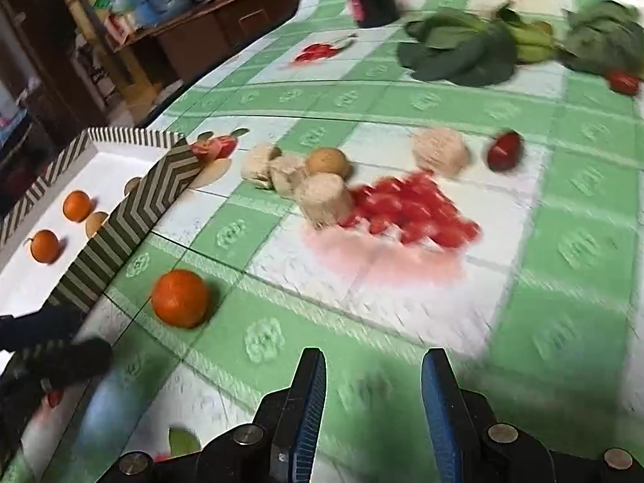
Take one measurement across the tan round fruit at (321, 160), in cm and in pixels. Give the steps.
Physical size ≈ 2.6 cm
Opposite edges: (306, 159), (349, 164)
Size in pixels = √((349 − 306)² + (164 − 159)²) = 43 px
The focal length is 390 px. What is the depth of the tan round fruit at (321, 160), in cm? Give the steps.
Distance = focal length × physical size ÷ size in pixels = 390 × 2.6 ÷ 43 = 23.6 cm
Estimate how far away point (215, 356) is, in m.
0.181
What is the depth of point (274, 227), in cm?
22.7
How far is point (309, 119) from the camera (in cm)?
29.4
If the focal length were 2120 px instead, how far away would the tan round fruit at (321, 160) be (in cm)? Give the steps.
Distance = focal length × physical size ÷ size in pixels = 2120 × 2.6 ÷ 43 = 128.2 cm
